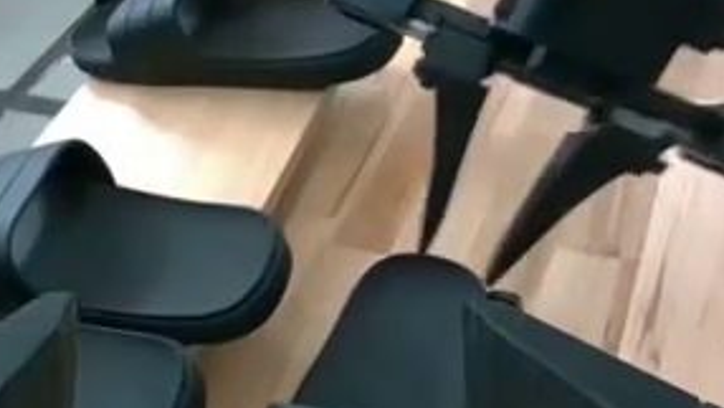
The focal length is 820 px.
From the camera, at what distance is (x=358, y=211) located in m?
0.546

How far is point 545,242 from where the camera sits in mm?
506

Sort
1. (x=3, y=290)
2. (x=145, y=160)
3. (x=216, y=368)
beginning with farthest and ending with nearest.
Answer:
(x=145, y=160)
(x=216, y=368)
(x=3, y=290)

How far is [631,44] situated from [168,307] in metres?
0.240

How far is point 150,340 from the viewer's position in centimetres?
38.8

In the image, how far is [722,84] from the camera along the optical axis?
0.582 meters

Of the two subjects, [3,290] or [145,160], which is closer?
[3,290]

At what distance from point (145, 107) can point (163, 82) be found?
1.02 inches

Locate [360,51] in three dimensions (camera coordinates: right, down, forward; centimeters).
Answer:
(-0.4, -9.8, 53.8)

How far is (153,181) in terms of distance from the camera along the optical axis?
528 mm

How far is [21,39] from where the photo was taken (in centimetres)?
256.7

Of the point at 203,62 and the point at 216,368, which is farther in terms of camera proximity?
the point at 203,62

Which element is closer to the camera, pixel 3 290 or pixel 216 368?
pixel 3 290

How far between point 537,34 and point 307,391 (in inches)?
8.55

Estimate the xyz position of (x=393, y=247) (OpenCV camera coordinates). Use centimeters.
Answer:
(1.6, 2.6, 52.0)

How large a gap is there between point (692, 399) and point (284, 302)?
426mm

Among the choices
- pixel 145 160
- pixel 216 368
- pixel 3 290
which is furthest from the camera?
pixel 145 160

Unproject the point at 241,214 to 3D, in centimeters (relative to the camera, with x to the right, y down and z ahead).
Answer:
(-6.6, 0.5, 44.0)

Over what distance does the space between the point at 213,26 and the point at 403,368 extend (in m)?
0.294

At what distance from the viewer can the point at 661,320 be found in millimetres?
460

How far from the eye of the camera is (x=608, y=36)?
30.3 centimetres

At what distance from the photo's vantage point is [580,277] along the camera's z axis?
1.594ft

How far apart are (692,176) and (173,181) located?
0.315 meters
